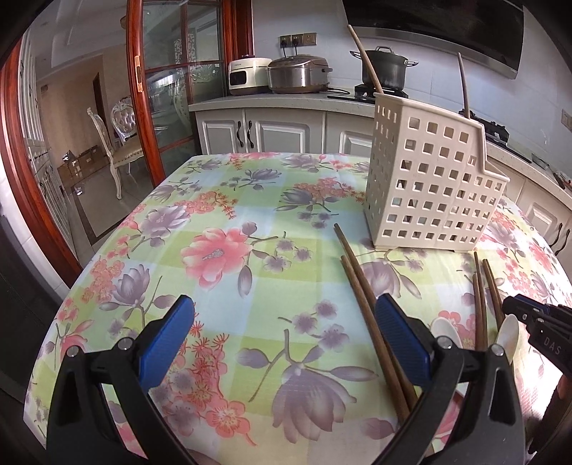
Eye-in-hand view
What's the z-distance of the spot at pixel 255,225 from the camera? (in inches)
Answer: roughly 10.1 in
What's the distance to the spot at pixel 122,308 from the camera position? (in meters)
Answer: roughly 0.165 m
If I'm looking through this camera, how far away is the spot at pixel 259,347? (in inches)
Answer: roughly 5.7 in
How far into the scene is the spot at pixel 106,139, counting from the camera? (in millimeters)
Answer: roughly 1580 mm
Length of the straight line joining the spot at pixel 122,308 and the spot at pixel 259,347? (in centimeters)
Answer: roughly 14.3 cm
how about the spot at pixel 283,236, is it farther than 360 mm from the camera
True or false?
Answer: false
